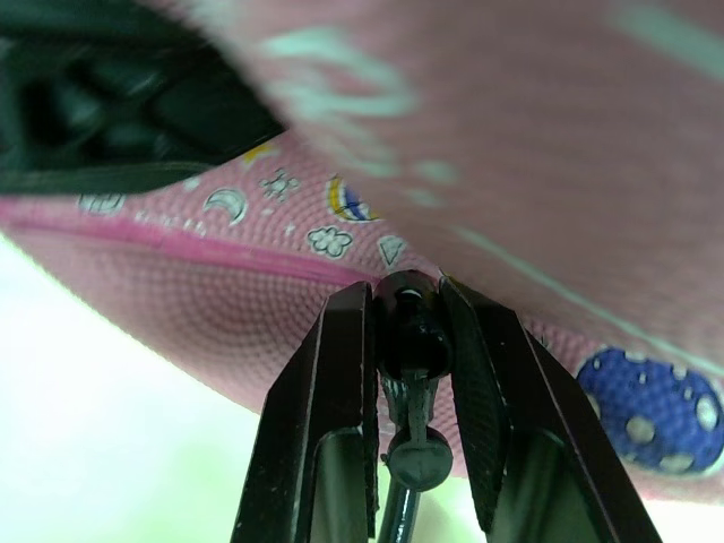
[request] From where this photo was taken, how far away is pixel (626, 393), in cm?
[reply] 8.7 cm
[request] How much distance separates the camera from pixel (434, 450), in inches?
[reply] 3.6 in
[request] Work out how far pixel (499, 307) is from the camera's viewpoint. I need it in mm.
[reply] 80 mm
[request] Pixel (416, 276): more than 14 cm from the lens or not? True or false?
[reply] false
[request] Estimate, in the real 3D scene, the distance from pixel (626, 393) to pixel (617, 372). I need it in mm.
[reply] 4 mm
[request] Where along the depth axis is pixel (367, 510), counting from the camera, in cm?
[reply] 6.5 cm
